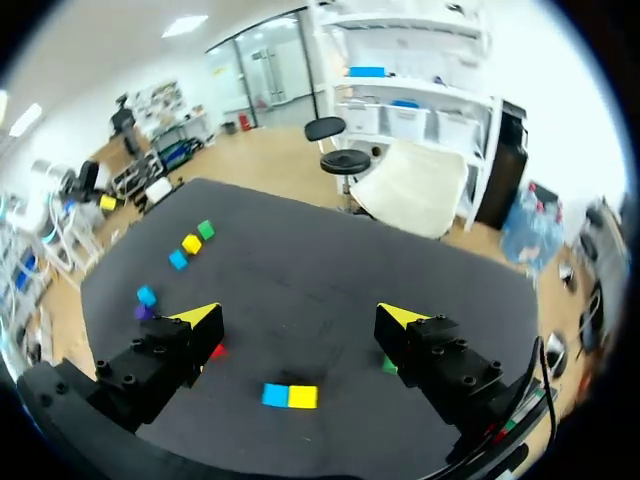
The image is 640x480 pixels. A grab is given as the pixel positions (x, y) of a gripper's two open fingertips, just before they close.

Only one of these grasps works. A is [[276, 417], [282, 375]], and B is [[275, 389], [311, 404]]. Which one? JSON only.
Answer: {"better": "A", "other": "too_narrow"}

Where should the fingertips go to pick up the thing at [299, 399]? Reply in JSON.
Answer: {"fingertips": [[292, 414], [293, 379]]}

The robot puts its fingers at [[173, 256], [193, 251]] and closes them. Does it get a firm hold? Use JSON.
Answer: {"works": false, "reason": "slips"}

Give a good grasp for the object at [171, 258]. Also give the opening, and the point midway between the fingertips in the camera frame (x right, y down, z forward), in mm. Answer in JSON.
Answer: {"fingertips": [[170, 264], [190, 260]], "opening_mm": 63, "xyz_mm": [-293, 70, 425]}

